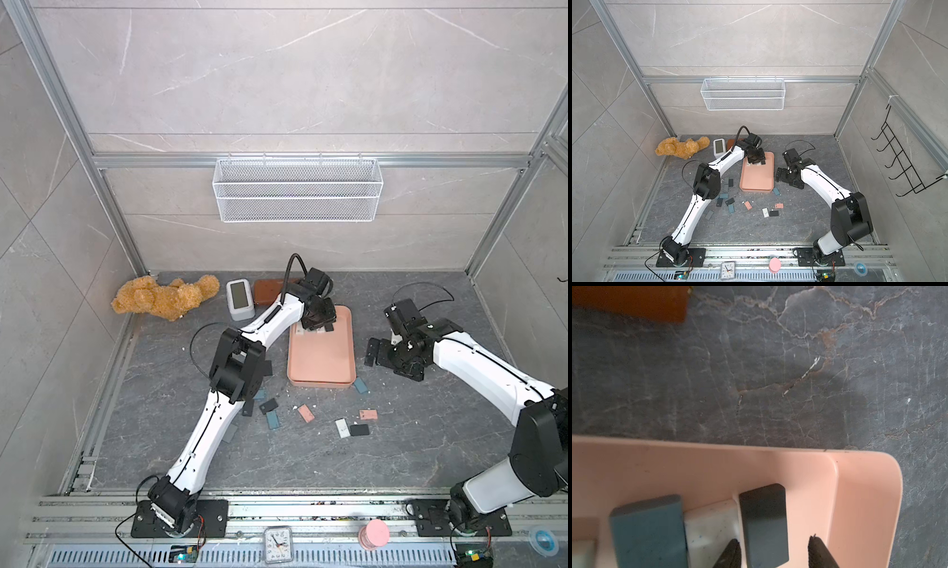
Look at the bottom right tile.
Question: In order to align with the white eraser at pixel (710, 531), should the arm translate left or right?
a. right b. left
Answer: b

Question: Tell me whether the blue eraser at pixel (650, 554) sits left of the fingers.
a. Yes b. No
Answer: a

